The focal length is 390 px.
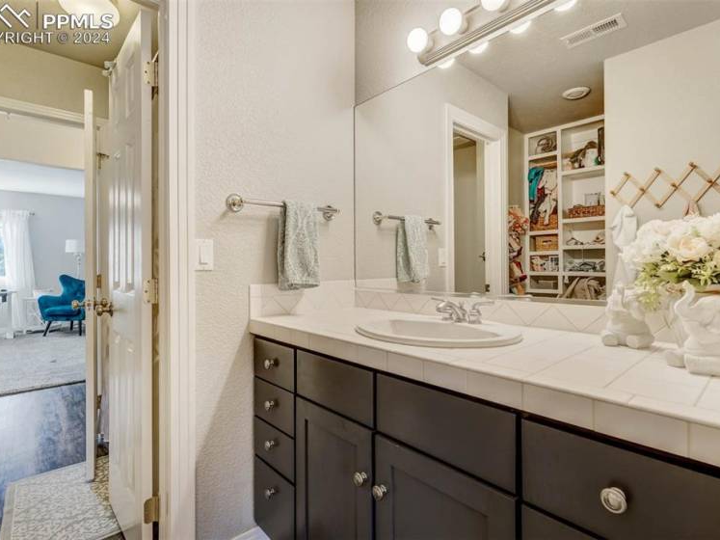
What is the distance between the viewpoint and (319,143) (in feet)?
6.01

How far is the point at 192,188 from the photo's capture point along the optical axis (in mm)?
1374

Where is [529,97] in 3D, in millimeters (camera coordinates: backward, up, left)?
(-1368, 600, -590)

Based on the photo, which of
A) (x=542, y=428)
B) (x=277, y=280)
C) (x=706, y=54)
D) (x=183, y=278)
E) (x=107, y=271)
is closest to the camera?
(x=542, y=428)

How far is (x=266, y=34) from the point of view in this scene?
1.62 m

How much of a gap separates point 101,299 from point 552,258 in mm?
2140

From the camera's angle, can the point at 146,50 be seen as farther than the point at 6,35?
No

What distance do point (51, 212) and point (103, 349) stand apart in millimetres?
6496

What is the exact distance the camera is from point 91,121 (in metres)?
1.84

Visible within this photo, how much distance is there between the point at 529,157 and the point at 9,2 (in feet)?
8.41

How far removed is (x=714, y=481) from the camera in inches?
21.6

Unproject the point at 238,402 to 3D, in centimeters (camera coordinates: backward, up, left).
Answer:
(-151, -51, 47)

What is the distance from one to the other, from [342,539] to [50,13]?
2773mm

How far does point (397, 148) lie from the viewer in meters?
1.83

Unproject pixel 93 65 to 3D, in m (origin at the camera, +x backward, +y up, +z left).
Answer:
(-2.47, 1.31, 1.70)

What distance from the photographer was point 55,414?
9.34 ft

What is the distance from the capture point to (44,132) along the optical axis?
391 cm

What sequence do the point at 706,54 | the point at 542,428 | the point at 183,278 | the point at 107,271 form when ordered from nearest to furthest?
the point at 542,428
the point at 706,54
the point at 183,278
the point at 107,271

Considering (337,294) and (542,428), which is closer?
(542,428)

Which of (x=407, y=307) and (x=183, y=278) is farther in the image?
(x=407, y=307)

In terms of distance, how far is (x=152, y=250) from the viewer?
142 cm

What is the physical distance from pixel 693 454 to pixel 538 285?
0.82m

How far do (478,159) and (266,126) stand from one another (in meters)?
0.87
